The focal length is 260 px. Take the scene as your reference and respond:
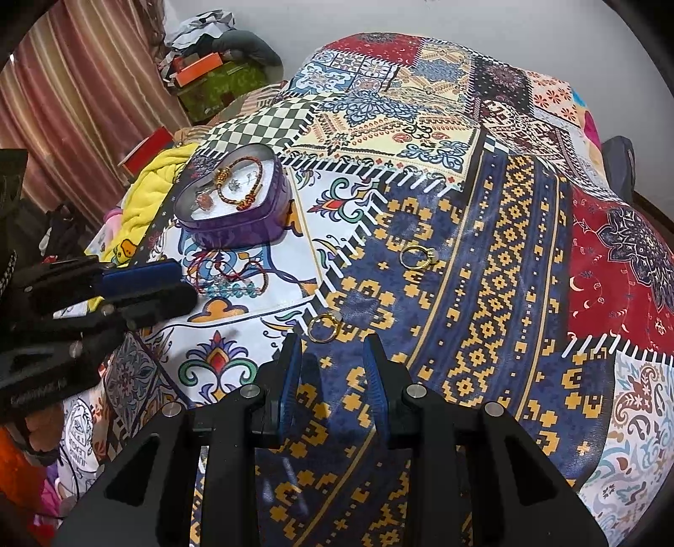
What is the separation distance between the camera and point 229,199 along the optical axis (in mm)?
195

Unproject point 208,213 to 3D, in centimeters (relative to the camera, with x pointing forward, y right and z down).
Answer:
(19.3, -9.8, -5.3)

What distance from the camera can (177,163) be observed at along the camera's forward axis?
17.52 inches

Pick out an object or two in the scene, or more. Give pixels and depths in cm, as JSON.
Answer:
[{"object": "purple heart-shaped box", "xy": [236, 202], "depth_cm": 18.9}, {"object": "patchwork bedspread", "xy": [484, 261], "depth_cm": 15.0}]

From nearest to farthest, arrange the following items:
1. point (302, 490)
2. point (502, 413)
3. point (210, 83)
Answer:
point (502, 413), point (302, 490), point (210, 83)

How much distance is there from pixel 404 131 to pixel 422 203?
8.1 cm

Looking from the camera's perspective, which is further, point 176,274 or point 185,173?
point 185,173

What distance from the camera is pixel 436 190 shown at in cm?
16.7

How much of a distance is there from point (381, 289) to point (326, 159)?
0.130m

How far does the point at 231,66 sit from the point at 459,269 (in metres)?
1.718

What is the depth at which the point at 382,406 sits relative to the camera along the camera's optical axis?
74 mm

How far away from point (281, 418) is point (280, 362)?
0.092ft

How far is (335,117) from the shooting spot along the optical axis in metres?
0.236

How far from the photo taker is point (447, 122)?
0.202m

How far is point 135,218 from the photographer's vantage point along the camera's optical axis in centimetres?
40.2

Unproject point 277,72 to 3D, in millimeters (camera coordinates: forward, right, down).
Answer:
(1316, -343, -1385)

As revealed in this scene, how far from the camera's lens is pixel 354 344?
13.7 cm

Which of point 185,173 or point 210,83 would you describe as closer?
point 185,173
